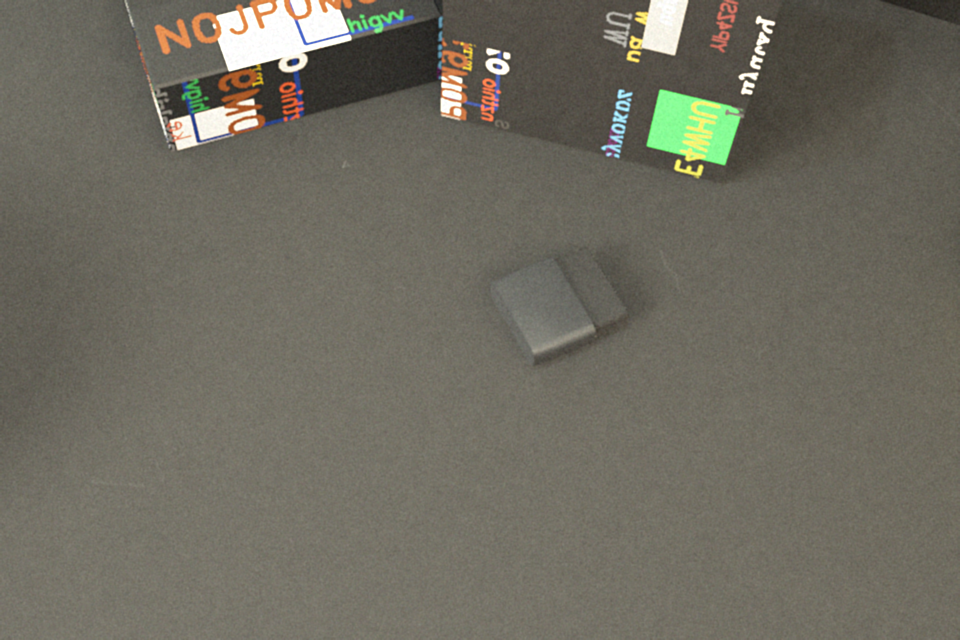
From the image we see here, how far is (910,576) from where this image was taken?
342 millimetres

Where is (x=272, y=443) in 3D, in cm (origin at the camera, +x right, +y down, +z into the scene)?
(-5.4, 3.2, 35.3)

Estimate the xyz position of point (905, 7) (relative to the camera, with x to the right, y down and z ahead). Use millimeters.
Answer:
(137, -101, 436)

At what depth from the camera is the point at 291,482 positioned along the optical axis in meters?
0.348

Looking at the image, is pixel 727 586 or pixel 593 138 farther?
pixel 593 138

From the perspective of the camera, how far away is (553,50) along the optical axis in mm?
369

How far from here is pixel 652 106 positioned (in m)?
0.378

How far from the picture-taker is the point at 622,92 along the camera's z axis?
37.6 cm

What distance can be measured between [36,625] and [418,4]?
7.80 inches

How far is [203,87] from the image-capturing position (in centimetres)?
37.9

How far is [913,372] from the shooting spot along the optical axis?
1.215 ft

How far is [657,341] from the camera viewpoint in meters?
0.372

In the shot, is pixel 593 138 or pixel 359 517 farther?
pixel 593 138

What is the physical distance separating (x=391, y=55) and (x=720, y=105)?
0.097 metres

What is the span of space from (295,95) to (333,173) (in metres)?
0.025

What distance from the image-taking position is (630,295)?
379mm

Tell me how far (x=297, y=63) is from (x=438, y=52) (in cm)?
4.4

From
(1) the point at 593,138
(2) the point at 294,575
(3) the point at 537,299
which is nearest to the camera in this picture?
(2) the point at 294,575

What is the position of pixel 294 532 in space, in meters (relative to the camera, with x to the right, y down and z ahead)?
(-0.047, 0.054, 0.342)

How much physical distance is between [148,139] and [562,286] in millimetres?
132

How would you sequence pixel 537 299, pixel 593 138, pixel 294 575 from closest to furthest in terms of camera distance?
pixel 294 575, pixel 537 299, pixel 593 138

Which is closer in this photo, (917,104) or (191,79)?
(191,79)

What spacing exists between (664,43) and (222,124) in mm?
131
